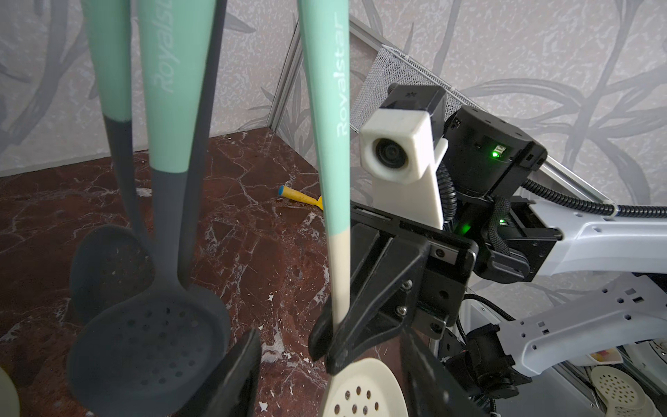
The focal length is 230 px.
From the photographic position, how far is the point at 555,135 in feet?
1.69

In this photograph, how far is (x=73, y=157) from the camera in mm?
419

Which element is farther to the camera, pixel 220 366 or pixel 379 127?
pixel 379 127

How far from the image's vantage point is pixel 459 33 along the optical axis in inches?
20.90

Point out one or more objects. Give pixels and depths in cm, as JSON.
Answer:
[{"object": "mint-green handle", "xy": [333, 170], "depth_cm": 8.7}]

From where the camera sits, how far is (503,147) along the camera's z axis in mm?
176

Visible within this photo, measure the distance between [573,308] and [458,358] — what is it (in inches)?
8.16

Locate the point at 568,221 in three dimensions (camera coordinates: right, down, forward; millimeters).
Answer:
(230, 13, 227)

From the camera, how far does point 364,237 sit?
0.16 m

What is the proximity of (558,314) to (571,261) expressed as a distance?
182mm

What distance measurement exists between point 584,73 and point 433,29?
312 mm

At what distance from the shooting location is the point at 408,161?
12.0 centimetres

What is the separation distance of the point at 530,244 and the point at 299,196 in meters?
0.47

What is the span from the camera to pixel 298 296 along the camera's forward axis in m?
0.44

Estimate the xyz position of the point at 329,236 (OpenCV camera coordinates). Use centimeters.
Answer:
(-0.1, 1.2, 10.0)

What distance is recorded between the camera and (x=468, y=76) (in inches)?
21.64

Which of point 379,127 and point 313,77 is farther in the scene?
point 379,127

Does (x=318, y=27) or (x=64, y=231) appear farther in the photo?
(x=64, y=231)
